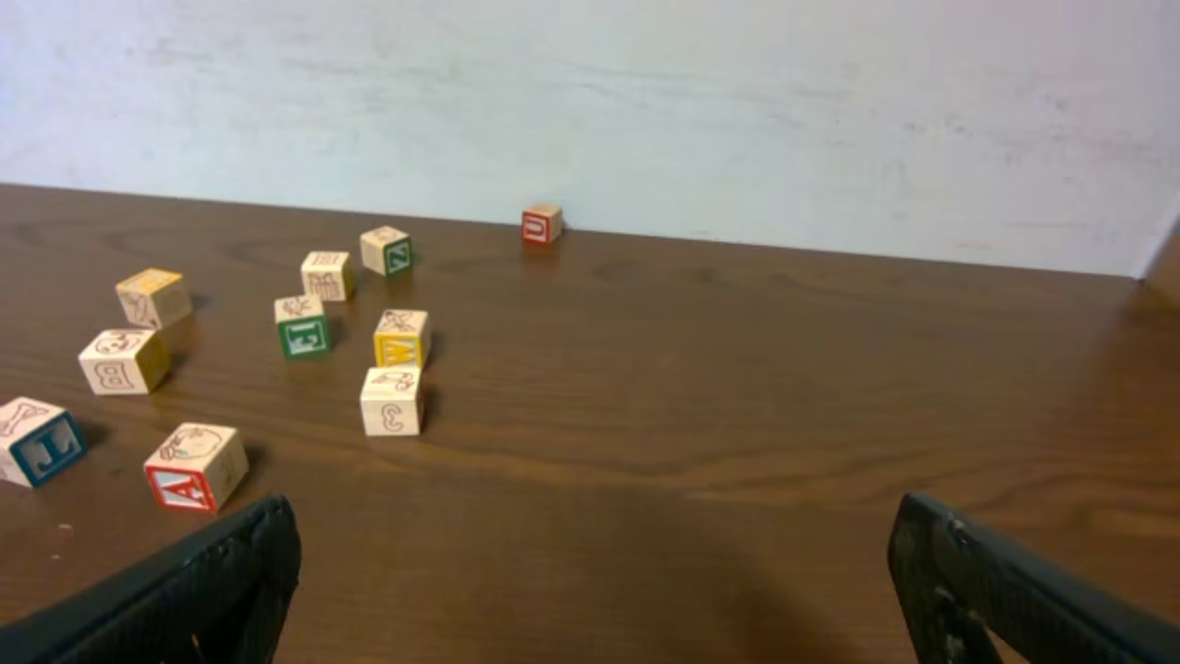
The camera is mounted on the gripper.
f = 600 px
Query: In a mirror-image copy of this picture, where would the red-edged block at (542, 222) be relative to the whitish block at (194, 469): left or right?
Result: Left
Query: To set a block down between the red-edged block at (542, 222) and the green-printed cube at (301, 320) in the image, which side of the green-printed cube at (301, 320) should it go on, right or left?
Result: Right
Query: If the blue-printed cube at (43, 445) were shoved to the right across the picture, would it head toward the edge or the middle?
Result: The middle
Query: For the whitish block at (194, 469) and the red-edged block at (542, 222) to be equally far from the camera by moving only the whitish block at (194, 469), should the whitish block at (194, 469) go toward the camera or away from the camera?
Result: Away from the camera
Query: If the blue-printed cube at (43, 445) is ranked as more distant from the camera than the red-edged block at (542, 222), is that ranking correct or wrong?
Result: Wrong
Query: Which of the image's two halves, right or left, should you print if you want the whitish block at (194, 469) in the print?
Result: Left
